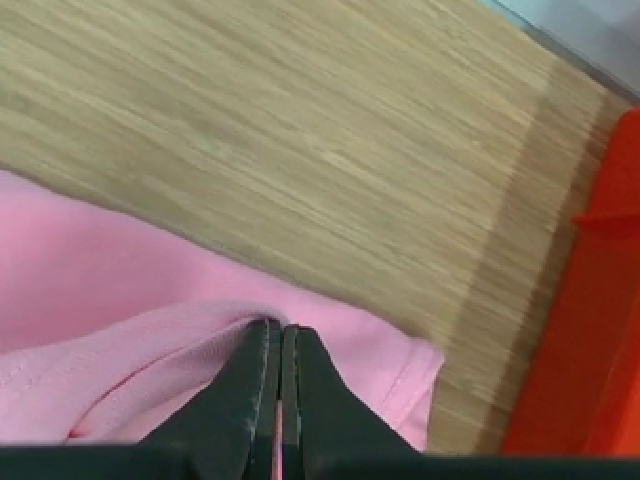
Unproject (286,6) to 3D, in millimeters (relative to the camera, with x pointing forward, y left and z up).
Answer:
(270, 12, 84)

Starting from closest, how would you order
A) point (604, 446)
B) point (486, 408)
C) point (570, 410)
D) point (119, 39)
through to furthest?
1. point (604, 446)
2. point (119, 39)
3. point (570, 410)
4. point (486, 408)

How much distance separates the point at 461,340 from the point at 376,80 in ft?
0.344

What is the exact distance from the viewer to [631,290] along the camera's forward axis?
0.265 m

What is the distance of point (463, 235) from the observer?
295 mm

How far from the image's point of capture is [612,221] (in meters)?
0.282

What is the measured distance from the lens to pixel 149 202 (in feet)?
0.816

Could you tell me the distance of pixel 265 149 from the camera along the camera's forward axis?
0.869ft

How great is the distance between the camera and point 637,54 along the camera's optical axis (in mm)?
343

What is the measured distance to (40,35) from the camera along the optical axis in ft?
0.779

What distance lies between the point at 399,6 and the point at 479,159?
6.7 centimetres

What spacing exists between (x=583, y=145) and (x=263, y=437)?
267mm

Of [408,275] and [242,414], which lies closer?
[242,414]

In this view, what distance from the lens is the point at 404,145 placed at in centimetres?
28.6

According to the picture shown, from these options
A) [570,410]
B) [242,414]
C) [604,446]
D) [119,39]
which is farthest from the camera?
[570,410]

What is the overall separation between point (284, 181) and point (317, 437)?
0.608 ft

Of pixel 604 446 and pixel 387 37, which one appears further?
pixel 387 37

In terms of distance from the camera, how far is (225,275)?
0.252m

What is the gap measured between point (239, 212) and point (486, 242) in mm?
102

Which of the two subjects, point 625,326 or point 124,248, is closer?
point 124,248

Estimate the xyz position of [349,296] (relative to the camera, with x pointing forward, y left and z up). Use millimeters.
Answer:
(275, -11, -21)

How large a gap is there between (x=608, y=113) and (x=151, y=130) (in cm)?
19.5

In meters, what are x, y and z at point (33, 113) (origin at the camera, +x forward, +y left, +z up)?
(0.236, 0.092, 0.040)
